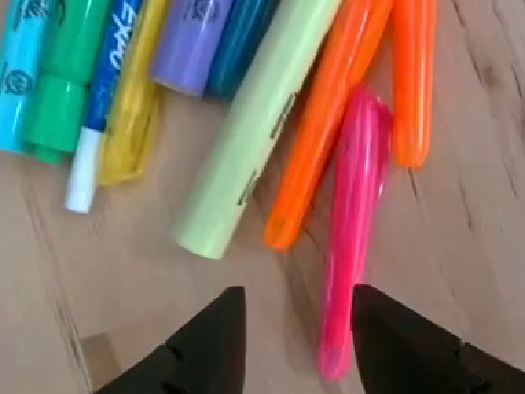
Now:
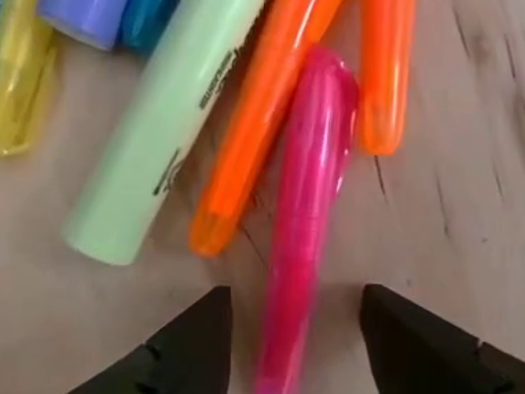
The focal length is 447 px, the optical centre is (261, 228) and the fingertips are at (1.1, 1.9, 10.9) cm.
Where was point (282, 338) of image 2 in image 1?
[337, 315]
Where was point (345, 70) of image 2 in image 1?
[381, 104]
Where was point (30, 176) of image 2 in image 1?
[143, 196]
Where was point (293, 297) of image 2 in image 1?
[344, 282]
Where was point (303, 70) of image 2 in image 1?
[347, 106]
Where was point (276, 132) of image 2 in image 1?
[328, 154]
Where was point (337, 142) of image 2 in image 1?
[376, 160]
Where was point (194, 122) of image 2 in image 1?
[266, 149]
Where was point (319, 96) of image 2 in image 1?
[361, 126]
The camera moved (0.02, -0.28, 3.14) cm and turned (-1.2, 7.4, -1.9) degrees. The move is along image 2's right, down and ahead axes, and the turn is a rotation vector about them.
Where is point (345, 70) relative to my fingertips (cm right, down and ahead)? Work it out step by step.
Same point in image 1: (381, 104)
Lens distortion: small
Without the rotation = (381, 104) rotated by (1.2, -7.4, 1.9) degrees = (325, 100)
Disparity in y = 100 − 70 = 30 px
Pixels from centre = 100 − 228 = -128 px
Depth = (focal length × move down − pixels from centre × move ahead) / disparity = (447 × (-0.28) − (-128) × 3.14) / 30 = (-125.16 − (-401.92)) / 30 = 276.76 / 30 = 9.2 cm
Right of the camera = (x − centre x) × depth / focal length = (345 − 261) × 9.2 / 447 = 1.7 cm
Down from the camera = (y − centre y) × depth / focal length = (70 − 228) × 9.2 / 447 = -3.3 cm
Offset = (right, down, depth) − fingertips = (1.7, -3.3, 9.2) − (1.1, 1.9, 10.9) = (0.6, -5.2, -1.7) cm
Between the fingers? no
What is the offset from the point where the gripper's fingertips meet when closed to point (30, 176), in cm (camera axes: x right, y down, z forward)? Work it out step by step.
Same point in image 1: (143, 196)
Lens distortion: small
Without the rotation = (143, 196) rotated by (1.2, -7.4, 1.9) degrees = (80, 180)
Disparity in x = 80 − 30 = 50 px
Pixels from centre = 80 − 261 = -181 px
Depth = (focal length × move right − pixels from centre × move ahead) / disparity = (447 × 0.02 − (-181) × 3.14) / 50 = (8.94 − (-568.34)) / 50 = 577.28 / 50 = 11.5 cm
Right of the camera = (x − centre x) × depth / focal length = (30 − 261) × 11.5 / 447 = -5.9 cm
Down from the camera = (y − centre y) × depth / focal length = (176 − 228) × 11.5 / 447 = -1.3 cm
Offset = (right, down, depth) − fingertips = (-5.9, -1.3, 11.5) − (1.1, 1.9, 10.9) = (-7.0, -3.2, 0.6) cm
Between the fingers? no
